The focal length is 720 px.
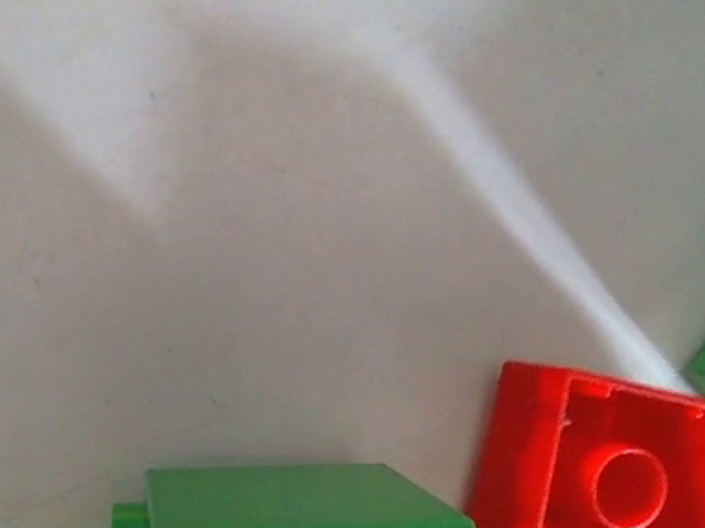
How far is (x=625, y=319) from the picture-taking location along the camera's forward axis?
137 mm

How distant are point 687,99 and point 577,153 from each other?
1.00 inches

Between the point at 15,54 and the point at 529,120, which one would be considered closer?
the point at 15,54

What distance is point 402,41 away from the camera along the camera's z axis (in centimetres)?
12.8

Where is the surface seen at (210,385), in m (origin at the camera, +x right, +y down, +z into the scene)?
(-0.023, 0.020, 0.115)

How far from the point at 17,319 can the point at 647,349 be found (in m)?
0.11

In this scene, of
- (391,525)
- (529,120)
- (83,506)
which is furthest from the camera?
(529,120)

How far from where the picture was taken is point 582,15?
139mm

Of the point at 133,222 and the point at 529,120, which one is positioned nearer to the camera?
the point at 133,222

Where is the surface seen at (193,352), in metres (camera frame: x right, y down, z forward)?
(-0.026, 0.014, 0.115)

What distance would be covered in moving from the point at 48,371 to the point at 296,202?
0.05 metres

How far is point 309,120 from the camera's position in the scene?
12.3 cm

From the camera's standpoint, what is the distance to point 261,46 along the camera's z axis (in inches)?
4.78

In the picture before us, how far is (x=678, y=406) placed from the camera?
113mm

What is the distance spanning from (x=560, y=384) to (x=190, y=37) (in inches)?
3.12

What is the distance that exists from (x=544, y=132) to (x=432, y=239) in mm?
29

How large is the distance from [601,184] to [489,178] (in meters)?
0.02

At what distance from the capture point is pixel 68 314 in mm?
110

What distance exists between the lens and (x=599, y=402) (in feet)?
0.37

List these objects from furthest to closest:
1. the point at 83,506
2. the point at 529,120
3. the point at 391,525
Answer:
the point at 529,120
the point at 83,506
the point at 391,525

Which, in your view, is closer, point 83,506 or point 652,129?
point 83,506

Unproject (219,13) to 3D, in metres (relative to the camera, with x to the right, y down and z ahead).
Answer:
(-0.022, -0.041, 0.120)

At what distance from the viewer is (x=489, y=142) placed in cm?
13.2
